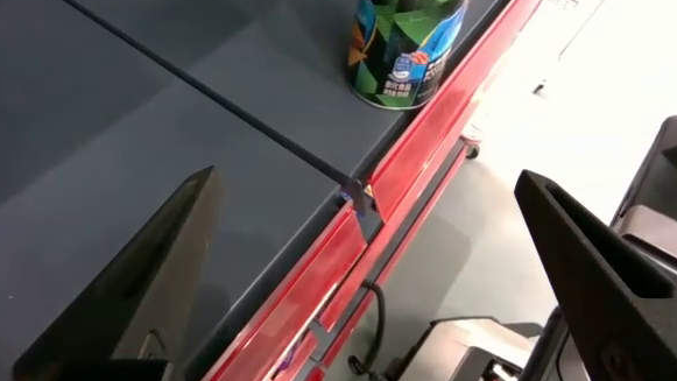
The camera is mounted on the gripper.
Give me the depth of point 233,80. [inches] About 10.2 inches
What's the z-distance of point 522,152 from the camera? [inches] About 58.6 inches
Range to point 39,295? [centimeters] About 18.0 centimeters
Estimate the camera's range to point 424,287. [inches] About 45.7 inches
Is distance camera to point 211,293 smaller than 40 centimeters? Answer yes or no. Yes
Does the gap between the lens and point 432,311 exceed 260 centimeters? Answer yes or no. No
